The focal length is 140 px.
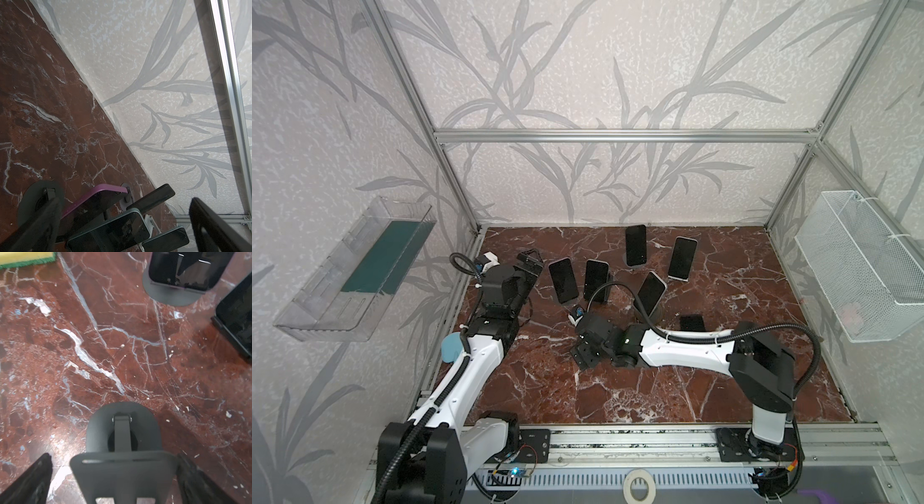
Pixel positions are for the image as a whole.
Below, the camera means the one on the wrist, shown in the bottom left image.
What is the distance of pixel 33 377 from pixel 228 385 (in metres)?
0.233

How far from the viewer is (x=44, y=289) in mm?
196

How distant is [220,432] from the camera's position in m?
0.163

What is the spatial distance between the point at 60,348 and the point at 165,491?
0.573 feet

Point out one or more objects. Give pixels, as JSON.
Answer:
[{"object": "empty phone stand", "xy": [122, 427]}, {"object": "yellow sponge", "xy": [13, 259]}]

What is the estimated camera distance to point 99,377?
0.172m

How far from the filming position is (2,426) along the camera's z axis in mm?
157

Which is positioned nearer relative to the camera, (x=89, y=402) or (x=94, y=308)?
(x=89, y=402)

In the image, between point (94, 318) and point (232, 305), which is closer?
point (232, 305)

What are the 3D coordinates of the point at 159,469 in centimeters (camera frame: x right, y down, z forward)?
(1.8, 4.6, 7.9)

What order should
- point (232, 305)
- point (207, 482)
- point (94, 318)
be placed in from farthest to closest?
1. point (94, 318)
2. point (232, 305)
3. point (207, 482)

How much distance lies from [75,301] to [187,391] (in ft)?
0.600

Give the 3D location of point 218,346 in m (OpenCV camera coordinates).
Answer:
(0.108, -0.035, 0.183)

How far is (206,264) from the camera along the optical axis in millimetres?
142

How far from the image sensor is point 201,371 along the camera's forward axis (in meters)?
0.176

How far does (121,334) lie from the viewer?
0.603 ft

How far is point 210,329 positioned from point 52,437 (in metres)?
0.225

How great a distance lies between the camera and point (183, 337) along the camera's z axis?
185 mm
